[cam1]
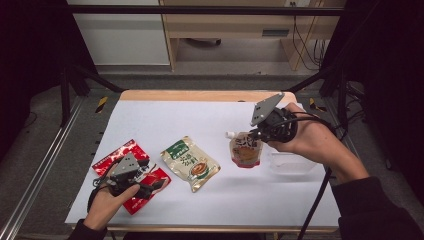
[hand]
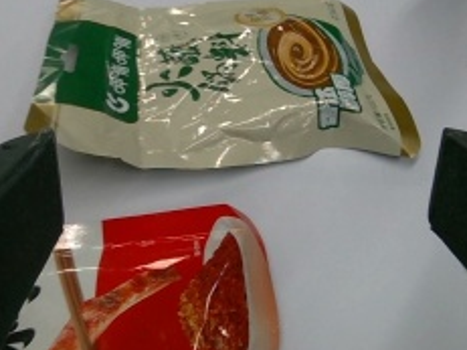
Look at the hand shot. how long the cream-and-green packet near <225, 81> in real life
Approximately 17.5 cm.
